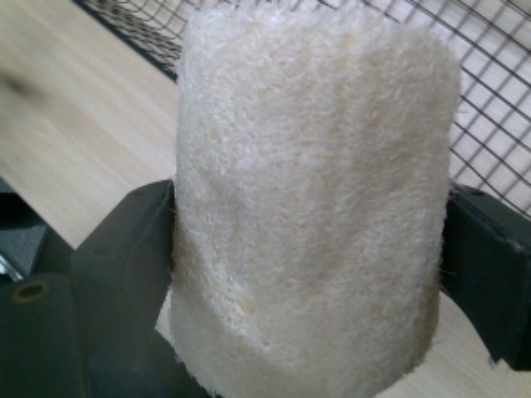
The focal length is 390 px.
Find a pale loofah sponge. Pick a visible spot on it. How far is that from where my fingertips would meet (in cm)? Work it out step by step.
Where the fingertips would meet: at (298, 204), depth: about 11.2 cm
Pale loofah sponge: at (319, 90), depth: about 6.4 cm
Forward = object depth - fingertip depth = 6.4 - 11.2 = -4.8 cm
Right of the fingertips: about 0.0 cm
Down from the fingertips: about -2.1 cm
Straight-line distance = sqrt(forward^2 + right^2 + down^2) = sqrt((-4.8)^2 + 0.0^2 + (-2.1)^2) = 5.2 cm
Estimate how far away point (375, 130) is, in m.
0.07
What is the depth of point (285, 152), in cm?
6.7
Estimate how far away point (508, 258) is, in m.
0.07
